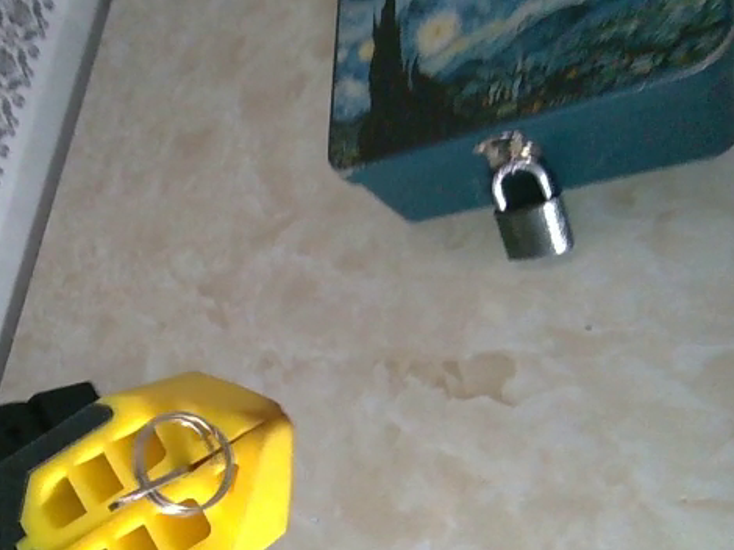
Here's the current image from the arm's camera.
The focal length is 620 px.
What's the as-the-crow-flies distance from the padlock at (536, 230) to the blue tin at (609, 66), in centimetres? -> 8.1
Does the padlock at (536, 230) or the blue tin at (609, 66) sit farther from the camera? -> padlock
